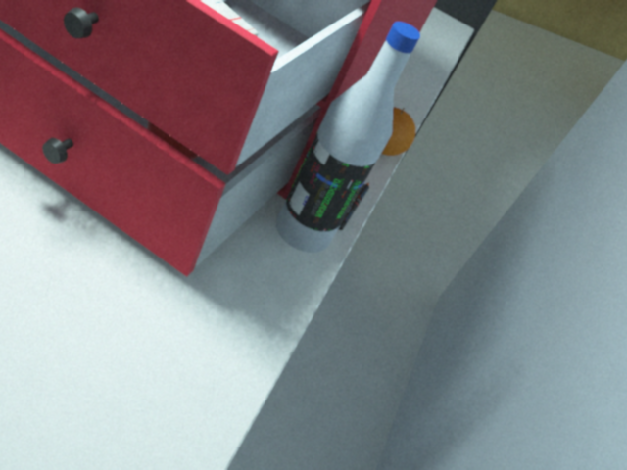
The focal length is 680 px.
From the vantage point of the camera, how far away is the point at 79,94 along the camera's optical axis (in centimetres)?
68.2

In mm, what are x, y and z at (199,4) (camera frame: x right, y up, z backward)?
(-97, 196, -578)

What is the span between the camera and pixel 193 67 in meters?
0.609

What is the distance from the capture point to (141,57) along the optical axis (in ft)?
2.070

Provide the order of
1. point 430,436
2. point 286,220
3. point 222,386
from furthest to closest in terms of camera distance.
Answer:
1. point 430,436
2. point 286,220
3. point 222,386

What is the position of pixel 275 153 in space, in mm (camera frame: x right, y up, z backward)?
(-43, 93, -776)

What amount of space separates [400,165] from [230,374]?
71.56 inches

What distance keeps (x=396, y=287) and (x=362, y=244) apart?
6.77 inches

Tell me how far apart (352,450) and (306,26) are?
40.66 inches

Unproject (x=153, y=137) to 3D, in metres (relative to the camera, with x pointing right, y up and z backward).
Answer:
(-0.159, 0.097, -0.674)

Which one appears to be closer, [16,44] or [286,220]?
[16,44]

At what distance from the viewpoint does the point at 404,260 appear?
2091 millimetres

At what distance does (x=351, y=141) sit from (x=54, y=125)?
318mm

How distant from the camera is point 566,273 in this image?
42.42 inches

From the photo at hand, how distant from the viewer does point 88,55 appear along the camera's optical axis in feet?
2.167

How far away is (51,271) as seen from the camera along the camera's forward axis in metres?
0.704

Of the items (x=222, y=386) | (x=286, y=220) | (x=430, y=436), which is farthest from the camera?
(x=430, y=436)

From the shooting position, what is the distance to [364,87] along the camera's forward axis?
723 millimetres

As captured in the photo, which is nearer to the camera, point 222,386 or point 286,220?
point 222,386

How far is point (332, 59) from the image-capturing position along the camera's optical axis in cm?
74.8

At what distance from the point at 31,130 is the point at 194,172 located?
0.714ft

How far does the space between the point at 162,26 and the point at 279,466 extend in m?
1.117
